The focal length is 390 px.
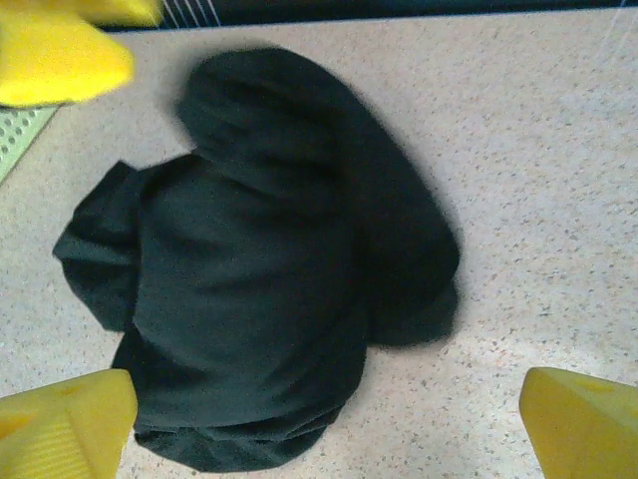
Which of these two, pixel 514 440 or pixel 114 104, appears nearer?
pixel 514 440

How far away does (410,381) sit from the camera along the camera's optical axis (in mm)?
282

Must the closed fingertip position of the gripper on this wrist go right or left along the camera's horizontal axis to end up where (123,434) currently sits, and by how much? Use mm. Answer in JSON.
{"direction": "left", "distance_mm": 48}

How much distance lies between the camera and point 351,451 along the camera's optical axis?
0.269 meters

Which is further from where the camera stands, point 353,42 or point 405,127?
point 353,42

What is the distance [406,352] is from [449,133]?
21.4 centimetres

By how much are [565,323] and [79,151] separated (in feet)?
1.812

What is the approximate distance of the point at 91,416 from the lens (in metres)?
0.079

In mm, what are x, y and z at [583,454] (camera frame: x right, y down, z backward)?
(49, 40, -73)

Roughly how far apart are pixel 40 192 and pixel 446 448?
1.683ft

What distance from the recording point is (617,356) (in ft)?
0.854

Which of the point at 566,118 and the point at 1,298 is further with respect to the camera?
the point at 1,298

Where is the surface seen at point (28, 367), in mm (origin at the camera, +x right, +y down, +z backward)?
(-271, 115, -358)

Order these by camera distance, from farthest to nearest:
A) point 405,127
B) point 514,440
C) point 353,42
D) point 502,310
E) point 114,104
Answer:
point 114,104 → point 353,42 → point 405,127 → point 502,310 → point 514,440

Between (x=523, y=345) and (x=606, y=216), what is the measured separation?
5.05 inches

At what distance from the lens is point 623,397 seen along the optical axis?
0.240 ft

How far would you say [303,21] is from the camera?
1.737 feet

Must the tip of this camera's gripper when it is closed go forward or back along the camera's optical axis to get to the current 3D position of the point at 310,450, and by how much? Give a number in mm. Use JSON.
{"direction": "forward", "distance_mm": 182}

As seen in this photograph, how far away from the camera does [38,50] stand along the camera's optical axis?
0.170 metres

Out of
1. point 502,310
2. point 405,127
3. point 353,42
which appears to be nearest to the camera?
point 502,310

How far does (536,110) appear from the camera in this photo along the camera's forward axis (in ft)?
1.200

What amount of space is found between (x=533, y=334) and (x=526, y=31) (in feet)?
1.086

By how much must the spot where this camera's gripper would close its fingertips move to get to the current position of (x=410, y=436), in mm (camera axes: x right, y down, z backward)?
(60, 98, -173)

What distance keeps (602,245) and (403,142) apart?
18.9 centimetres

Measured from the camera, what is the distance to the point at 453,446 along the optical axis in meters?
0.257

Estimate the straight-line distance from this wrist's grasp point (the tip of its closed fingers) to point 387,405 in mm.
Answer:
207

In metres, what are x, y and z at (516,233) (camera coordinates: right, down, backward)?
(0.159, -0.009, -0.315)
